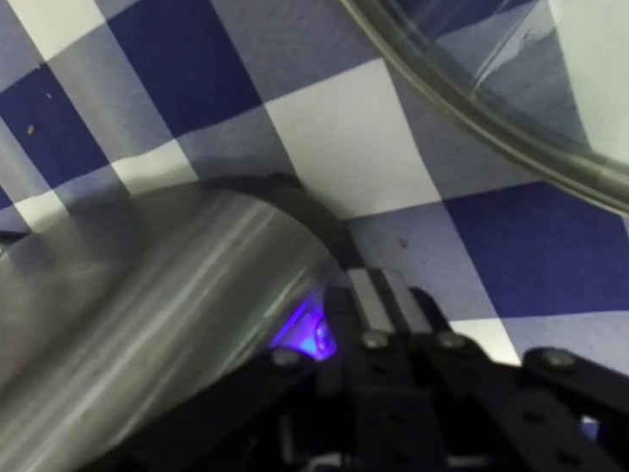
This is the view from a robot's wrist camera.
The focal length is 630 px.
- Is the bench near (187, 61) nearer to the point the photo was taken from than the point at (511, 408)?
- nope
